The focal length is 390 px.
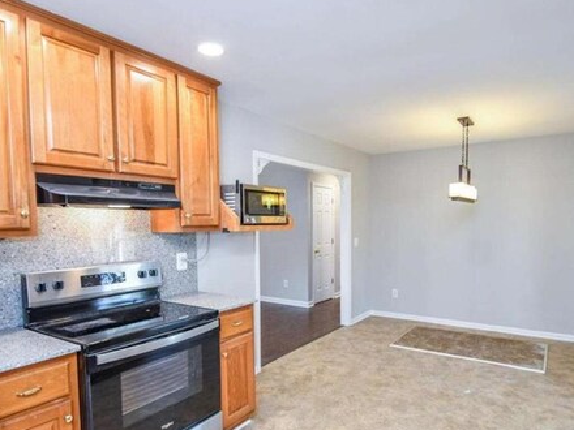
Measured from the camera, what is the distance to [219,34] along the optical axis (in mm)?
2210

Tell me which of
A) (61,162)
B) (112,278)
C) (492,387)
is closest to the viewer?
(61,162)

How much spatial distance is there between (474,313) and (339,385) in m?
2.49

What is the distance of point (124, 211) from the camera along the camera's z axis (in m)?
2.67

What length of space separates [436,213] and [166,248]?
142 inches

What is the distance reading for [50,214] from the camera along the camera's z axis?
2361 mm

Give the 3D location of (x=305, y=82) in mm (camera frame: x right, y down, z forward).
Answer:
(149, -939, 2863)

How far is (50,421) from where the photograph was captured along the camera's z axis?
1763 millimetres

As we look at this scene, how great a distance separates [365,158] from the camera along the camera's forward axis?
559 centimetres

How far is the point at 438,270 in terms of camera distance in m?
5.08

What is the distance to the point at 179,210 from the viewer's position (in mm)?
2659

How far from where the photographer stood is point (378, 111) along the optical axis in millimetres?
3481

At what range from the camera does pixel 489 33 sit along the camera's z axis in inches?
78.9

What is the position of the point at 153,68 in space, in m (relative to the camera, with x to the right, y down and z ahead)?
(-0.78, -0.87, 2.52)

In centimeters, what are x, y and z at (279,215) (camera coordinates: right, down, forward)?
(-4, 1, 322)

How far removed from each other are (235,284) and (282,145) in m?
1.47

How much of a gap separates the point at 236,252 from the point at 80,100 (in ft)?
5.54

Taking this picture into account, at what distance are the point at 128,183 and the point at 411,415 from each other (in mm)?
2468

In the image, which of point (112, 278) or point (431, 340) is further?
point (431, 340)

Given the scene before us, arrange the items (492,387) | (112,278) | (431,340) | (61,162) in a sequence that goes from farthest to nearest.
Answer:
1. (431,340)
2. (492,387)
3. (112,278)
4. (61,162)

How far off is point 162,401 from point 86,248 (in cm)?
101

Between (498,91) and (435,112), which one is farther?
(435,112)
